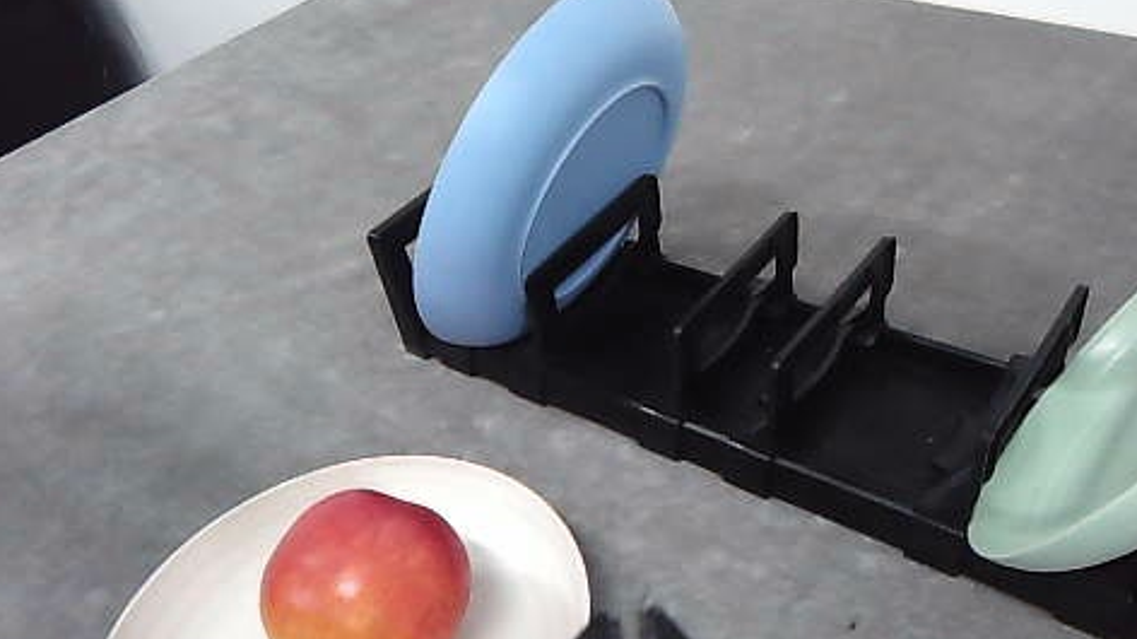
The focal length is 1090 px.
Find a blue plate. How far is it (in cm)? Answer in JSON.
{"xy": [574, 114], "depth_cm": 46.8}
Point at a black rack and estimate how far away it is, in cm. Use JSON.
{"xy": [849, 415], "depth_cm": 51.7}
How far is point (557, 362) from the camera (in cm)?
54.5
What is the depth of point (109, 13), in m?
1.681
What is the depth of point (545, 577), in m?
0.466
